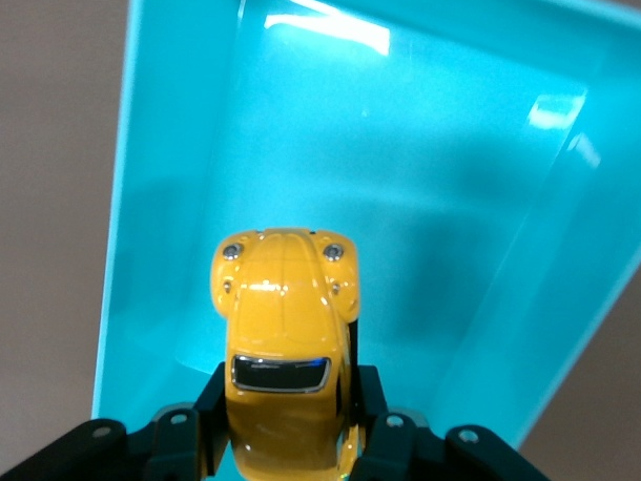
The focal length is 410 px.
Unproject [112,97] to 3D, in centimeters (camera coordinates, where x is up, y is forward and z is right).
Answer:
(10.0, 28.3, -14.4)

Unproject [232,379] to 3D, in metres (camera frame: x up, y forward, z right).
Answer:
(-0.042, 0.122, -0.026)

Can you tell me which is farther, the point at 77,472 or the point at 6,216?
the point at 6,216

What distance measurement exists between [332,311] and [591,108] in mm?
223

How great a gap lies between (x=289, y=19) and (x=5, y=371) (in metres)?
0.401

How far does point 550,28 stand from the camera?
0.209 metres

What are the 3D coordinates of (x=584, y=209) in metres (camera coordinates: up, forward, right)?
(0.017, 0.226, 0.148)

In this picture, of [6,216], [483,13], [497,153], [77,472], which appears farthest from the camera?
[6,216]

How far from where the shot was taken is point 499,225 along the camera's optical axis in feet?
0.917

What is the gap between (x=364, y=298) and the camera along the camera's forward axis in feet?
1.021

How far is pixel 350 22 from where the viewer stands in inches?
9.84

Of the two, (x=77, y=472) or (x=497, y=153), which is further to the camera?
(x=497, y=153)

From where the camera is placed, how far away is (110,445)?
0.102 metres

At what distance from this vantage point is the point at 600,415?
12.65 inches

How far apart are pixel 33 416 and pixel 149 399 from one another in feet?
0.606

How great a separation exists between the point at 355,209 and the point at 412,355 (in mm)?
128

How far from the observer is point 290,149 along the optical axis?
280mm

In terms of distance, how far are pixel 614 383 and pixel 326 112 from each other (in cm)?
30.1

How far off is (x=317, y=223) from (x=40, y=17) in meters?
0.229

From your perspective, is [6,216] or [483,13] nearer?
[483,13]

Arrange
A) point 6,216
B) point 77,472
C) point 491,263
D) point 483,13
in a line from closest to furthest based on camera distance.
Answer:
point 77,472, point 483,13, point 491,263, point 6,216

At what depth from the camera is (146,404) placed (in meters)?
0.301

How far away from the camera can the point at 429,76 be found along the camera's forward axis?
25.5cm
